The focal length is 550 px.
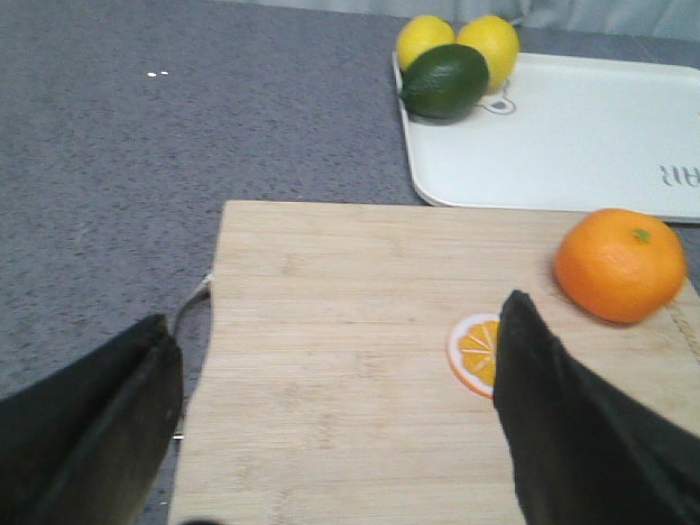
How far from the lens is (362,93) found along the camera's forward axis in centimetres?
54.3

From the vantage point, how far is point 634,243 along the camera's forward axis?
333 mm

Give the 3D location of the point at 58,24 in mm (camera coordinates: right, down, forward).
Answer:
(-304, -249, 569)

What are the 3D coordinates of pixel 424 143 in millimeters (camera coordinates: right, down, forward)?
(68, -108, 493)

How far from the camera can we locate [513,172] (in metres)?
0.477

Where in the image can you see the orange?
(619,265)

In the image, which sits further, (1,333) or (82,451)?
(1,333)

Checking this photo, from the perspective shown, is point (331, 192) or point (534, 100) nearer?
point (331, 192)

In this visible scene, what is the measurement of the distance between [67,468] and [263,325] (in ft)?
0.833

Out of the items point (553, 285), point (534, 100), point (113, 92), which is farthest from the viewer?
point (534, 100)

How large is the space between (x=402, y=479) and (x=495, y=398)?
0.594 feet

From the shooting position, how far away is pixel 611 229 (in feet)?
1.118

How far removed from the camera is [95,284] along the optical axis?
1.155 feet

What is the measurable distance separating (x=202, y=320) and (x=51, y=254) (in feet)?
0.378

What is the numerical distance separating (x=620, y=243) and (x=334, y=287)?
177mm

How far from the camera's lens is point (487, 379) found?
1.034 ft

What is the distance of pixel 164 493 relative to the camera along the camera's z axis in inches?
10.61

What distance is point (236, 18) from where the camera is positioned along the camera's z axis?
24.53 inches
